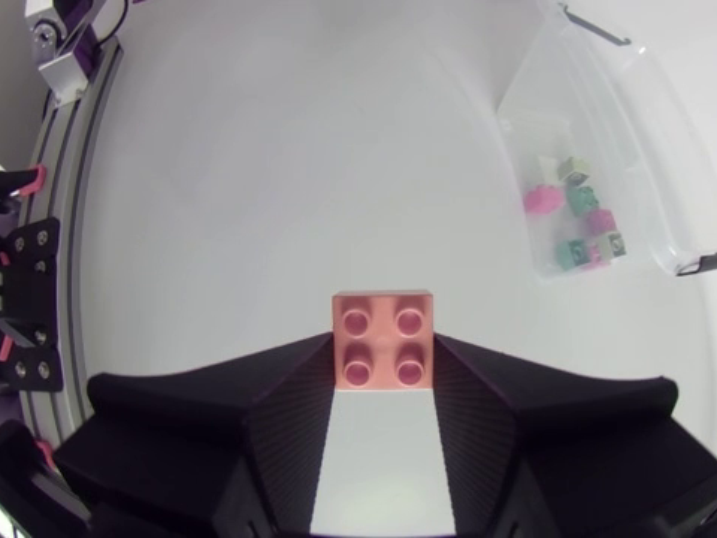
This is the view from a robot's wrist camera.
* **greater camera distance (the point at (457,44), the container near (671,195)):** The point at (457,44).
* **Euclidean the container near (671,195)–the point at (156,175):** 60.0 centimetres.
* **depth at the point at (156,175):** 29.1 centimetres.
